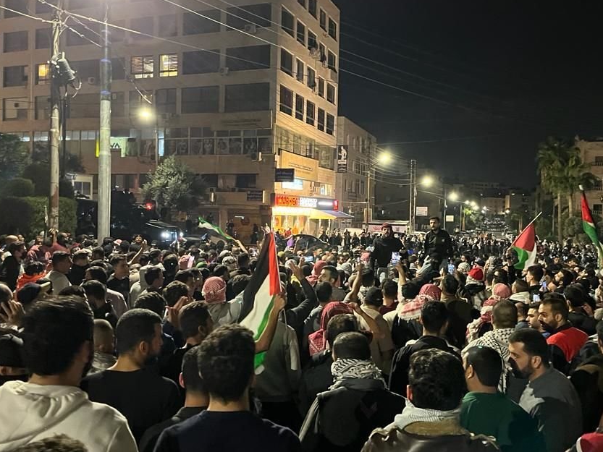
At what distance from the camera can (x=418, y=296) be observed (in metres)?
7.46

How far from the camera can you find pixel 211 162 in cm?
5284

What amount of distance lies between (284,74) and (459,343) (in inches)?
1887

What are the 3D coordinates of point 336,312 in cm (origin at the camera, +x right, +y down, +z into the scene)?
(38, 95, 659)

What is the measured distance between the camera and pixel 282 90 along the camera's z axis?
53.0 m

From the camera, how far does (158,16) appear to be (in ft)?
183

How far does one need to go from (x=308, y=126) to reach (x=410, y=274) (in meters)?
48.2

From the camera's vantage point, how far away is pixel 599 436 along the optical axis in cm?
320

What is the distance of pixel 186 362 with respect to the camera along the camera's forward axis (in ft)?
11.5

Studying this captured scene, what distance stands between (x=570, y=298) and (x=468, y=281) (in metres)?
3.79

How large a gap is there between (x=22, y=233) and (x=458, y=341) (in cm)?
2352

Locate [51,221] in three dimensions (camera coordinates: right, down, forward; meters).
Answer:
(-8.07, -0.14, 19.61)

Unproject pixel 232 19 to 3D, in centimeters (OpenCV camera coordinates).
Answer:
(-614, -1832, 5323)

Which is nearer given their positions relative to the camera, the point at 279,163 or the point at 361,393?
the point at 361,393

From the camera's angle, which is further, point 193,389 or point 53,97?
point 53,97

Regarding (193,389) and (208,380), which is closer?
(208,380)

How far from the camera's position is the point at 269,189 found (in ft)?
167

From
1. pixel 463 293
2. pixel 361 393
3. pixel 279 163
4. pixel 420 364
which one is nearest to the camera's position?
pixel 420 364

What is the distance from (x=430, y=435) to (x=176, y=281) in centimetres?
503

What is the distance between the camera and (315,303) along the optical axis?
318 inches

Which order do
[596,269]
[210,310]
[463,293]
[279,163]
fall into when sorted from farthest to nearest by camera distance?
[279,163], [596,269], [463,293], [210,310]

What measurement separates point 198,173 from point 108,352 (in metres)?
49.3

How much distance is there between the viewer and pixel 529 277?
11.8 m
